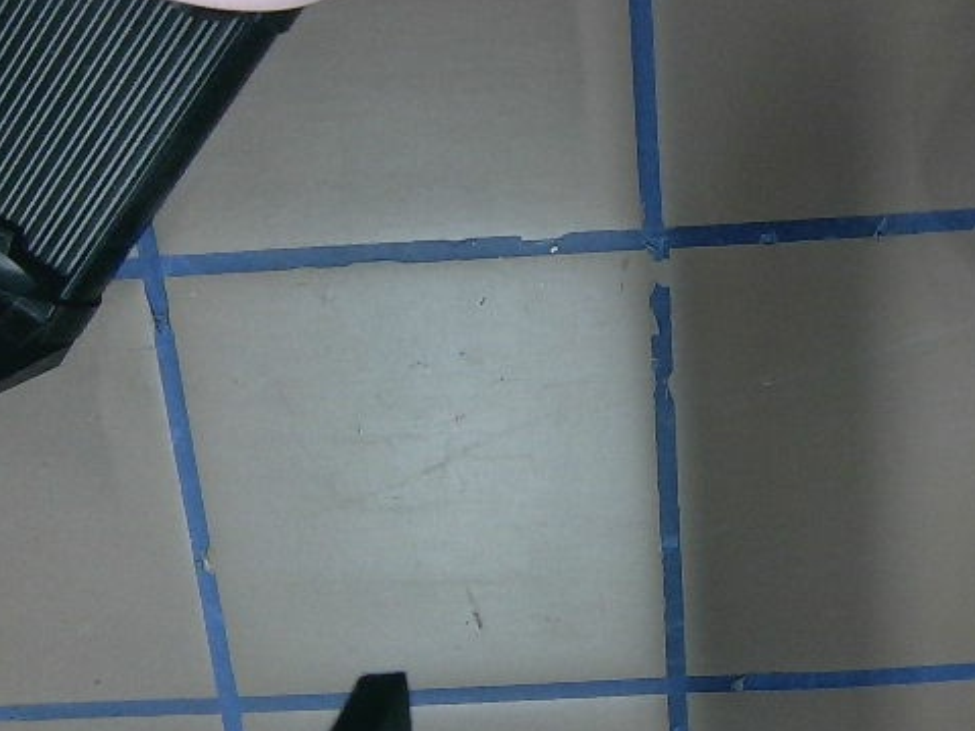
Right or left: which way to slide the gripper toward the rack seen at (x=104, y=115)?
Going by the photo, left.
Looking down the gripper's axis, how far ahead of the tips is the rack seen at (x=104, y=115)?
26.1 centimetres from the fingertips.
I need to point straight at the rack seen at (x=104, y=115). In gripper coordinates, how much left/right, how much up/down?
The gripper should go 23.6 centimetres left and 13.1 centimetres up.
